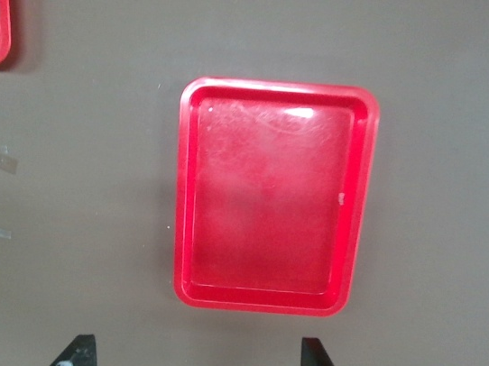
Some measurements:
The width of the red tray at (275, 155) is 10.4 inches.
The red tray at (275, 155) has a depth from the camera of 19.9 inches.
